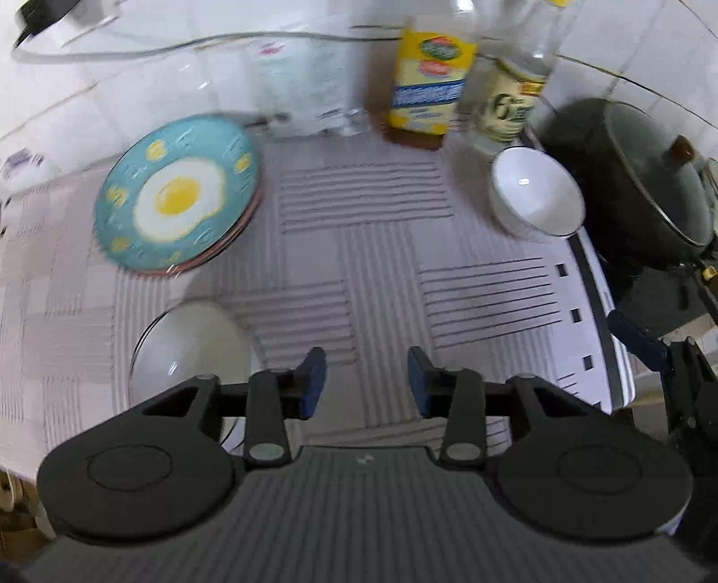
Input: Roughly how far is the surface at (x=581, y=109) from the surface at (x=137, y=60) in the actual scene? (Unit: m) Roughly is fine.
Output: 0.68 m
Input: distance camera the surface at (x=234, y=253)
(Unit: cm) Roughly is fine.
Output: 34 cm
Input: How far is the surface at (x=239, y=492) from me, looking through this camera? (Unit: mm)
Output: 48 mm
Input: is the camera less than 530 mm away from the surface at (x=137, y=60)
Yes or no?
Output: yes
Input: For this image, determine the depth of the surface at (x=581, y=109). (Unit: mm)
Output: 447 mm
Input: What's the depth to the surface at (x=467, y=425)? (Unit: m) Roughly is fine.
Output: 0.07 m
